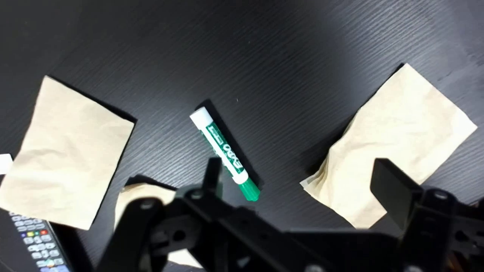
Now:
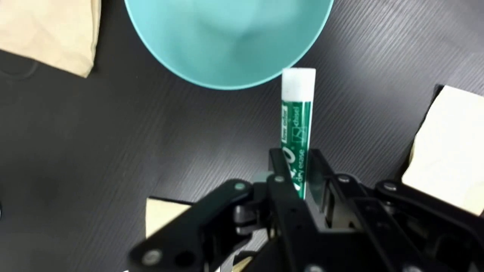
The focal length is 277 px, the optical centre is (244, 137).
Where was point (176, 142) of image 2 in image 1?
[101, 21]
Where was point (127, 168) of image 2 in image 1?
[32, 31]
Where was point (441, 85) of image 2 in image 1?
[402, 63]
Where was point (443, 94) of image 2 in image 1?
[401, 71]
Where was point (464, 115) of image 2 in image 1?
[414, 105]
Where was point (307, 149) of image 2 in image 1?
on the gripper
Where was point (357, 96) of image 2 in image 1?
[318, 43]
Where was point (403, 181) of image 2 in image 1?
[330, 155]
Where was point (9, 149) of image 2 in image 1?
out of view
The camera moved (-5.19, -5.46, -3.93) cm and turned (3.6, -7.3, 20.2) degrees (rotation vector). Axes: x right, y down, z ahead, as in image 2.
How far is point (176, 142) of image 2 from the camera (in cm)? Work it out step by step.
Same point in image 1: (101, 21)
Lens distortion: small
Corrected for the turn = (101, 21) rotated by (-3.6, 7.3, -20.2) degrees = (119, 93)
Shift in x = 119 - 176 = -57 px
Pixels from centre = 119 - 244 = -125 px
Depth = (focal length * move right - pixels from centre * move ahead) / shift = (277 * (-5.19) - (-125) * (-3.93)) / (-57) = (-1437.63 - 491.25) / (-57) = -1928.88 / (-57) = 33.8 cm
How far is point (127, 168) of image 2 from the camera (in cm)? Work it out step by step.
Same point in image 1: (32, 31)
Lens distortion: small
Corrected for the turn = (32, 31) rotated by (-3.6, 7.3, -20.2) degrees = (67, 124)
Shift in x = 67 - 127 = -60 px
Pixels from centre = 67 - 244 = -177 px
Depth = (focal length * move right - pixels from centre * move ahead) / shift = (277 * (-5.19) - (-177) * (-3.93)) / (-60) = (-1437.63 - 695.61) / (-60) = -2133.24 / (-60) = 35.6 cm
